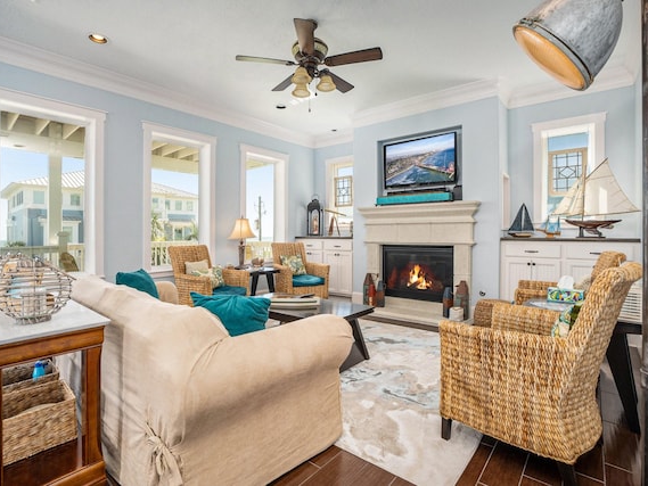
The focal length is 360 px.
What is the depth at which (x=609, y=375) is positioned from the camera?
109 inches

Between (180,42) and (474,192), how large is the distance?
3.57 metres

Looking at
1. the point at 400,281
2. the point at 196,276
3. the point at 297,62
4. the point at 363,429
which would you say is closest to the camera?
the point at 363,429

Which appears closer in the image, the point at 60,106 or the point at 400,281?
the point at 60,106

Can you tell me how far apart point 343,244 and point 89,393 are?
15.2 ft

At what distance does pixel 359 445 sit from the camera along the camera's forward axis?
1.84 metres

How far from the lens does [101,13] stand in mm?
2871

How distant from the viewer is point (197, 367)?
1.20 meters

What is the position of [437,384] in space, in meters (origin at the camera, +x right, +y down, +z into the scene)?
(0.81, 1.00, 2.56)

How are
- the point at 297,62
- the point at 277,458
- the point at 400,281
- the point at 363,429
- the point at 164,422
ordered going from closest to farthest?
the point at 164,422
the point at 277,458
the point at 363,429
the point at 297,62
the point at 400,281

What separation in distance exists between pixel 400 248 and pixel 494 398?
11.5ft

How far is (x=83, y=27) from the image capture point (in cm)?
307

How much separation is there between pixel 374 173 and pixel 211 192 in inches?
92.6

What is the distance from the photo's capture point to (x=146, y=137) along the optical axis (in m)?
4.31

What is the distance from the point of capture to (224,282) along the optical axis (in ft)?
14.8

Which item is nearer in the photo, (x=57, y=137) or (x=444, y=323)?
(x=444, y=323)

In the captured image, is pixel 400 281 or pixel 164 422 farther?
pixel 400 281

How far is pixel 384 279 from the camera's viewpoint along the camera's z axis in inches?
205

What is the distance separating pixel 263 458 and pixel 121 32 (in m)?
3.58

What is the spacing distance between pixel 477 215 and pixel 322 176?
306 centimetres

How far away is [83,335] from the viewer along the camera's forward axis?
138cm

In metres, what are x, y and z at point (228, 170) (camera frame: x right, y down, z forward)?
(-1.41, -1.07, 5.25)

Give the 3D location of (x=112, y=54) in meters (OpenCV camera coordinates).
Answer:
(-2.10, -1.88, 3.53)
